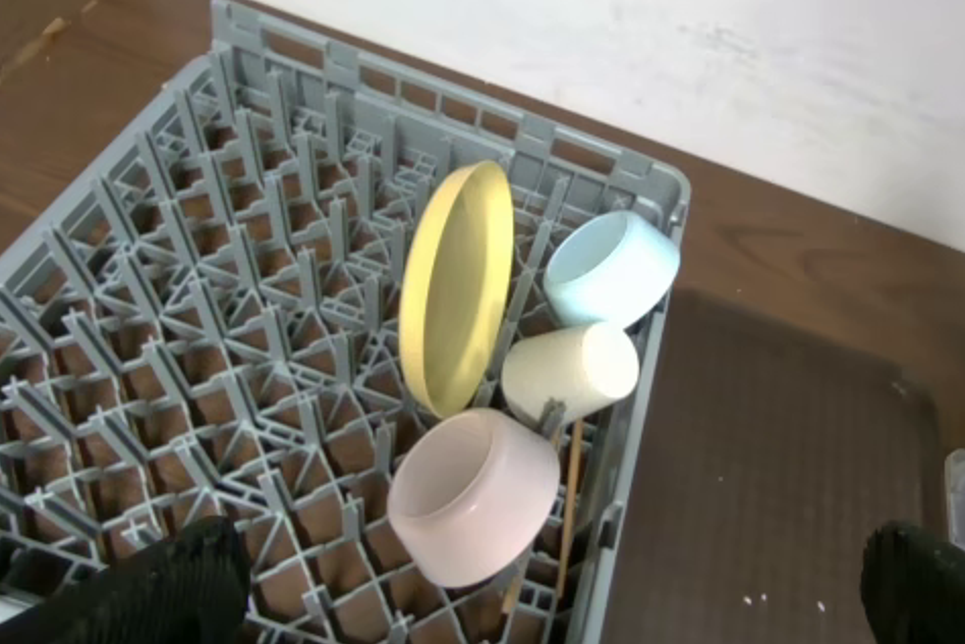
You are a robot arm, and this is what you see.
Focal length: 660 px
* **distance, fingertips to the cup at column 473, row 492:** 12.2 inches
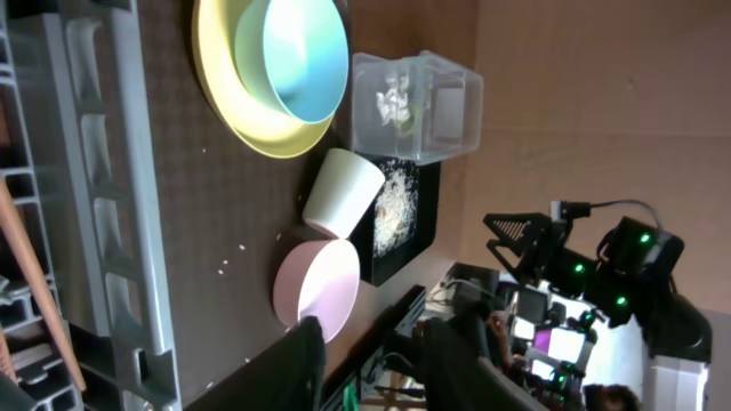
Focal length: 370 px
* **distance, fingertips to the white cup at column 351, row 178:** 12.6 inches
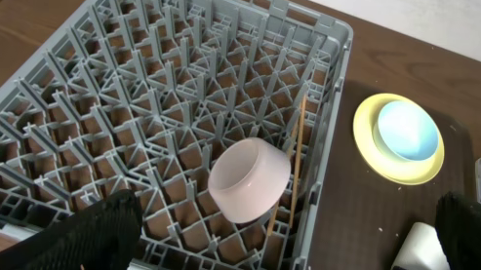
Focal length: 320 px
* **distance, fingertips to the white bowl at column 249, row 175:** 12.2 inches
